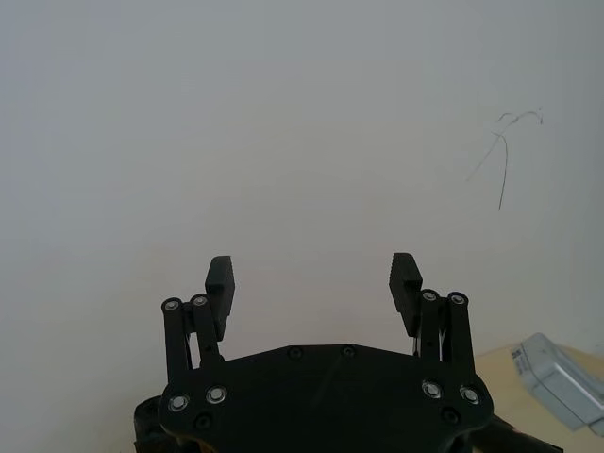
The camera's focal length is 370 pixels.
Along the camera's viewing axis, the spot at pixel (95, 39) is 0.292 m out.
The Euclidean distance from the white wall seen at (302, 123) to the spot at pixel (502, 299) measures 0.439 m.
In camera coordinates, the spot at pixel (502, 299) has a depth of 0.586 m.
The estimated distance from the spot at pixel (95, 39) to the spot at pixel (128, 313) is 0.231 m.
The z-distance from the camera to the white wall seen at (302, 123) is 0.382 m.
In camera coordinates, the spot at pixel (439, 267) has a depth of 0.515 m.
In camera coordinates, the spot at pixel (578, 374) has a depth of 0.197 m.
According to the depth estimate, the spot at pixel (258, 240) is 0.386 m from the camera.
